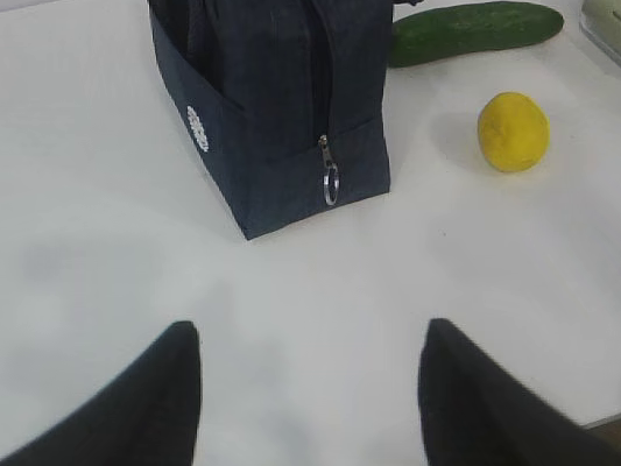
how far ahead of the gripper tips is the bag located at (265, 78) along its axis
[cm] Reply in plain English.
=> Around 20.9 cm to go.
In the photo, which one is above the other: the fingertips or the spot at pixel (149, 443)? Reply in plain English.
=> In the photo, the fingertips are above the spot at pixel (149, 443).
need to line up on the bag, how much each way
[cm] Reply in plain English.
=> You'd go 2.1 cm left and 2.8 cm up.
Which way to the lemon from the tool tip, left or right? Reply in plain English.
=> From what I can see, right.
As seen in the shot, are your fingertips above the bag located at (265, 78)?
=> No.
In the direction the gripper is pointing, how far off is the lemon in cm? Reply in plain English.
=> 31.8 cm more.
